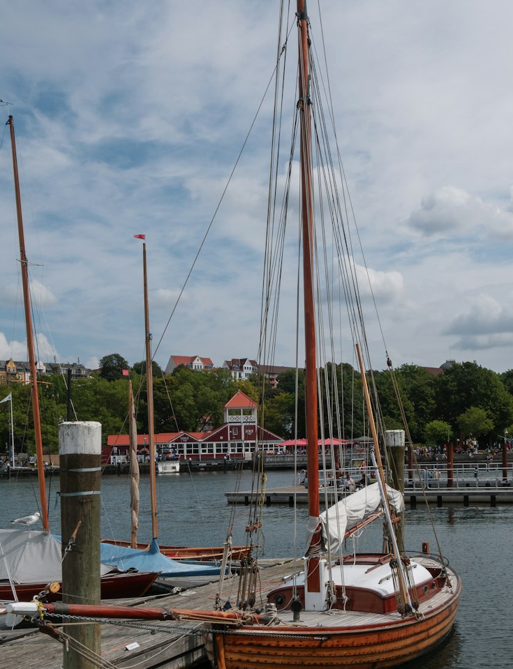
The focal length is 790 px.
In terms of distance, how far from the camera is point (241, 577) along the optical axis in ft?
56.1

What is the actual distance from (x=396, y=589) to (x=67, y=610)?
32.2ft

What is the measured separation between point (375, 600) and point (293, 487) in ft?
178

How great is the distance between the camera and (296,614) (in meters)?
17.2

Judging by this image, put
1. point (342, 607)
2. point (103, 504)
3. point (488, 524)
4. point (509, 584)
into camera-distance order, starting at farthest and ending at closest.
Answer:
point (103, 504)
point (488, 524)
point (509, 584)
point (342, 607)

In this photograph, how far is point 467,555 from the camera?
36.8 m

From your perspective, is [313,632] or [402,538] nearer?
[313,632]

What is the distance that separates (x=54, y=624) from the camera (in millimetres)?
13270

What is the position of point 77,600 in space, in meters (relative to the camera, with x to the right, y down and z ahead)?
(-3.05, 4.53, 13.66)

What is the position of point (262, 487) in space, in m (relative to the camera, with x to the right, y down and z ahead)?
(0.14, 3.48, 18.11)

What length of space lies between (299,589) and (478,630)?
7271 mm

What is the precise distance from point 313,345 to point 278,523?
37.0 metres

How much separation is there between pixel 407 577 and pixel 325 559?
8.95 ft

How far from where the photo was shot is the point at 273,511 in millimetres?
61103

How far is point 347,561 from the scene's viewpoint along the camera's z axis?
75.0 feet

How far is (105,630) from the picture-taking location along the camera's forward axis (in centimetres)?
1897

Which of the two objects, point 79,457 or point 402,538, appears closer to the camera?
point 79,457

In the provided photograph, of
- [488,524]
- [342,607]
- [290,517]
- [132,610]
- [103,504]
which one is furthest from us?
[103,504]

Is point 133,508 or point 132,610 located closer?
point 132,610

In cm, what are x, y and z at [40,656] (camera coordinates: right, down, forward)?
(-452, 672, 1675)

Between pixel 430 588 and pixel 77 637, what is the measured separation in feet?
37.9

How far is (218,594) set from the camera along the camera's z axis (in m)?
16.1

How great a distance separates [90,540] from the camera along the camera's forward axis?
13.8m
